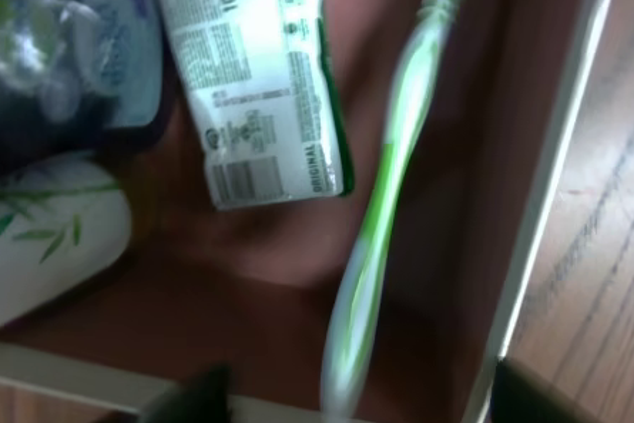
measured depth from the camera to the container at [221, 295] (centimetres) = 20.0
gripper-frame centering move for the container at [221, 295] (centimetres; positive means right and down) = (-5.5, 4.5)
